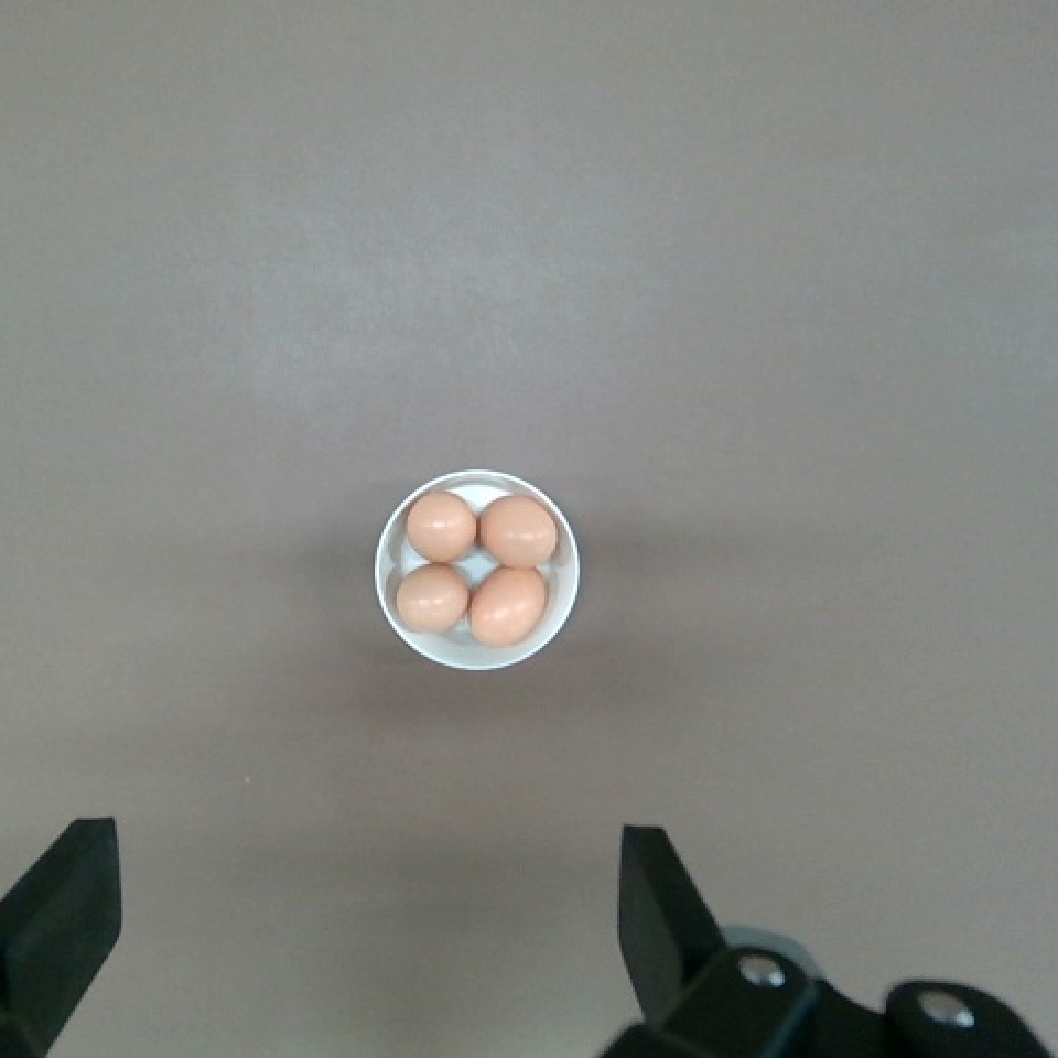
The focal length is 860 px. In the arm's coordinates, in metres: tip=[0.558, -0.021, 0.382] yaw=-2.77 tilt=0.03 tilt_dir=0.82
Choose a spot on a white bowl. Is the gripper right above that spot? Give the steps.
White bowl: at (455, 649)
Going straight down, the gripper lands at: (425, 559)
Offset right in the picture ≈ 0.017 m
Offset up in the picture ≈ -0.056 m
Picture right, in the arm's axes = (cos(yaw), sin(yaw)) = (cos(-2.77), sin(-2.77)) = (-0.932, -0.363)
Picture up, in the arm's axes = (-sin(yaw), cos(yaw)) = (0.363, -0.932)
Move = offset right × picture right + offset up × picture up = 0.017 × (-0.932, -0.363) + (-0.056) × (0.363, -0.932) = (-0.036, 0.046) m
New position = tip + move = (0.558, -0.021) + (-0.036, 0.046) = (0.522, 0.025) m
Length of the move = √((-0.036)² + 0.046²) = 0.058 m
Lined up (within 0.02 m)? 0.058 ≥ 0.02, so no
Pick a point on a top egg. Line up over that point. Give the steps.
Top egg: at (439, 527)
Going straight down, the gripper lands at: (425, 559)
Offset right in the picture ≈ 0.009 m
Offset up in the picture ≈ 0.019 m
Picture right, in the arm's axes = (cos(yaw), sin(yaw)) = (cos(-2.77), sin(-2.77)) = (-0.932, -0.363)
Picture up, in the arm's axes = (-sin(yaw), cos(yaw)) = (0.363, -0.932)
Move = offset right × picture right + offset up × picture up = 0.009 × (-0.932, -0.363) + 0.019 × (0.363, -0.932) = (-0.001, -0.021) m
New position = tip + move = (0.558, -0.021) + (-0.001, -0.021) = (0.557, -0.042) m
Length of the move = √((-0.001)² + (-0.021)²) = 0.021 m
Lined up to begin with (within 0.02 m)? 0.021 ≥ 0.02, so no
